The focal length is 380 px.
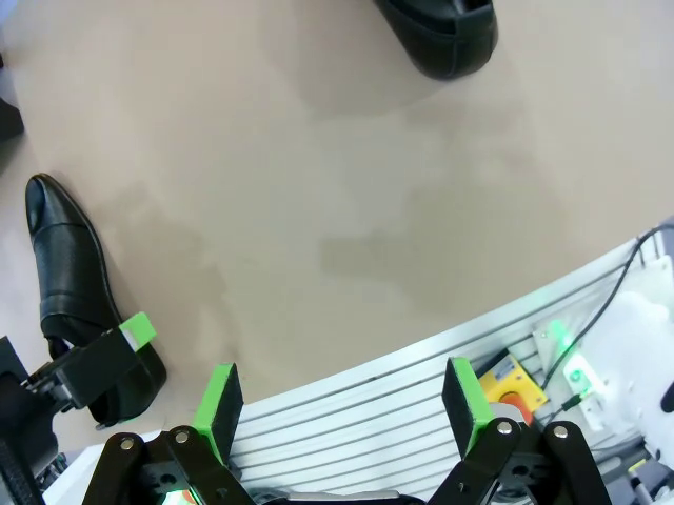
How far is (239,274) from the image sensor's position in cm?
33.3

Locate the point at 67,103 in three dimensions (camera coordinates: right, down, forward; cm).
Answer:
(-28.6, -16.7, 31.0)

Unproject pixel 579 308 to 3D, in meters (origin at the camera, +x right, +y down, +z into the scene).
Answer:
(0.316, 0.063, 0.427)

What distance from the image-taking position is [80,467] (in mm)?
1277

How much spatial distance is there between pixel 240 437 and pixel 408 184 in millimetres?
479

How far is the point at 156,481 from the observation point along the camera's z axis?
0.087 m

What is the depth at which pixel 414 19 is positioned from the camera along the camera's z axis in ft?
0.627

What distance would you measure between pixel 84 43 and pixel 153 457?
409 mm

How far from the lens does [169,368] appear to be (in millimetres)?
372

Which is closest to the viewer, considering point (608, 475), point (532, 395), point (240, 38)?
point (240, 38)

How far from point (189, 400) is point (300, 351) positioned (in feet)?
0.493

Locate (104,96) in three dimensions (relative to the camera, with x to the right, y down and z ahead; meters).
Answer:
(-0.229, -0.162, 0.304)

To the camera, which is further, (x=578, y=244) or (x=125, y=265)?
(x=125, y=265)

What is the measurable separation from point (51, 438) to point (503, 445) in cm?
25.5

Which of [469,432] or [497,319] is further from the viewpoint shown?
[497,319]

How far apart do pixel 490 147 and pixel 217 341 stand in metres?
0.301

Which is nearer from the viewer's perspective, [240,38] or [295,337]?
[240,38]

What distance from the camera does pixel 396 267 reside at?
31.4 centimetres

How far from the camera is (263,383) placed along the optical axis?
360mm

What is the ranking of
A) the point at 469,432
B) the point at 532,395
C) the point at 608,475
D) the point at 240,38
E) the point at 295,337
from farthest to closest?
the point at 608,475 > the point at 532,395 > the point at 295,337 > the point at 240,38 > the point at 469,432

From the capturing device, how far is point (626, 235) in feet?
0.919

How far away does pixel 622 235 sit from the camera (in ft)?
0.920

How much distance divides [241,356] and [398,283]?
0.166 m
